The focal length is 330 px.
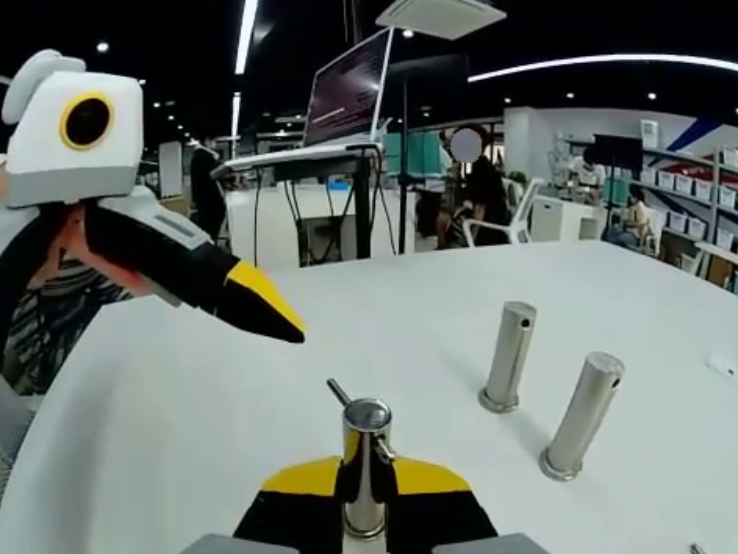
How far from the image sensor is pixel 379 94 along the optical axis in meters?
0.496

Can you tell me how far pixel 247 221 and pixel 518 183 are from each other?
2.864 meters

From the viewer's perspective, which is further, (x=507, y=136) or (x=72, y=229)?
(x=507, y=136)

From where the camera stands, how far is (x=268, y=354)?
0.238 meters

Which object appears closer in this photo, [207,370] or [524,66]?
[207,370]

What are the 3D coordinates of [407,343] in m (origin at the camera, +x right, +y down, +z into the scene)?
(0.031, 0.052, 0.257)

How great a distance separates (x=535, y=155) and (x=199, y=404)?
6.203 metres

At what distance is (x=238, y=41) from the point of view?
113.28 inches

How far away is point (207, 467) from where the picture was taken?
5.12 inches

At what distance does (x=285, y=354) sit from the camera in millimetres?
239

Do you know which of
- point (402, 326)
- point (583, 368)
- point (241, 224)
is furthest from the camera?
point (241, 224)

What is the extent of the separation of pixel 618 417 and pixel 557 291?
0.247 metres

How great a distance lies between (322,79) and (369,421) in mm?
816

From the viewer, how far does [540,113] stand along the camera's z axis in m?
4.887

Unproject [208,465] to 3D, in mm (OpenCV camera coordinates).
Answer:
(-80, 93, 131)

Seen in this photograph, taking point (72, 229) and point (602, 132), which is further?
point (602, 132)

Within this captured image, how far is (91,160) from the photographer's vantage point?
0.343 ft

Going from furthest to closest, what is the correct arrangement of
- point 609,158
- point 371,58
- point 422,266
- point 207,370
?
point 609,158 → point 371,58 → point 422,266 → point 207,370

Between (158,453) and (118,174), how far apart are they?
148 mm

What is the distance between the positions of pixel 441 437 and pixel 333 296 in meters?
0.219

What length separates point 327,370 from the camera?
22.0 cm

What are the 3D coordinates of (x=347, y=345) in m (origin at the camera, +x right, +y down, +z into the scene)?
(-0.016, 0.053, 0.256)

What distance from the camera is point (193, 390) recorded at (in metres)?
0.189
